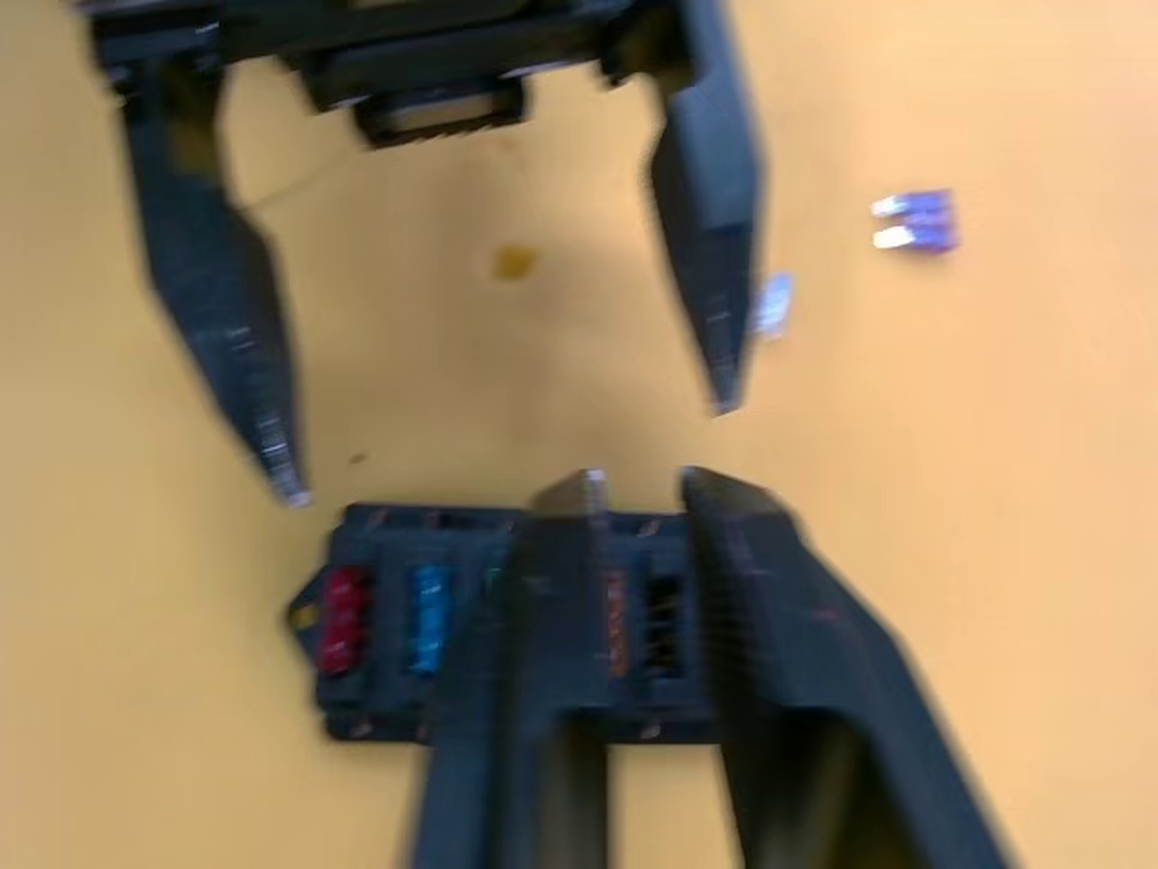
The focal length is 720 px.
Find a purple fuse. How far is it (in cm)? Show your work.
Location: (914, 221)
Endpoints: (881, 225), (955, 221)
Apparent span = sqrt((955 - 881)^2 + (225 - 221)^2) = 74 px
Actual span: about 2.2 cm
Depth = focal length * actual span / apparent span = 720 * 2.2 / 74 = 21.4 cm
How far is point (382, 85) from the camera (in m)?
0.129
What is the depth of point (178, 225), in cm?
11.2
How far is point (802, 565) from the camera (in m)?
0.073
